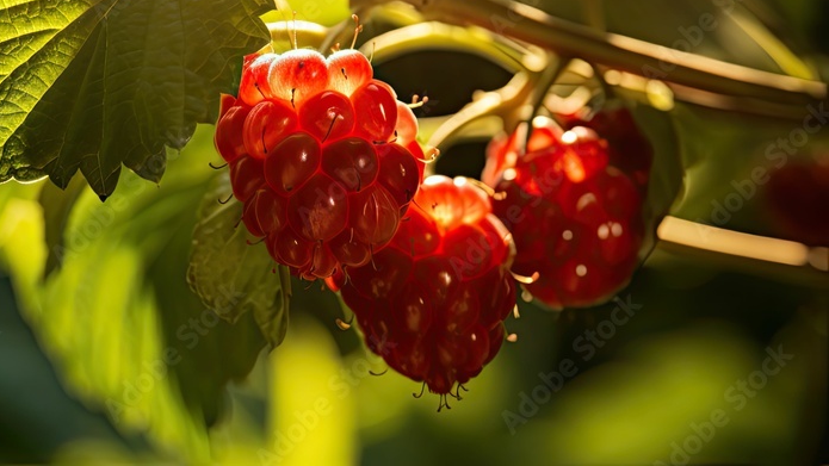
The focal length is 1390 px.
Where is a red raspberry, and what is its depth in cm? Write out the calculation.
Pixel: (319, 159)
Edge pixels: (288, 51), (352, 266)
Span in the image = sqrt((352 - 288)^2 + (266 - 51)^2) = 224 px
Real span ≈ 2.2 cm
Depth = focal length * real span / span in the image = 1390 * 2.2 / 224 = 13.7 cm
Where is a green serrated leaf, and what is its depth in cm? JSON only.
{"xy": [76, 20], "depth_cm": 12.8}
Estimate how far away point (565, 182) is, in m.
0.166
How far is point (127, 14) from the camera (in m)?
0.127
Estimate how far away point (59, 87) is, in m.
0.125
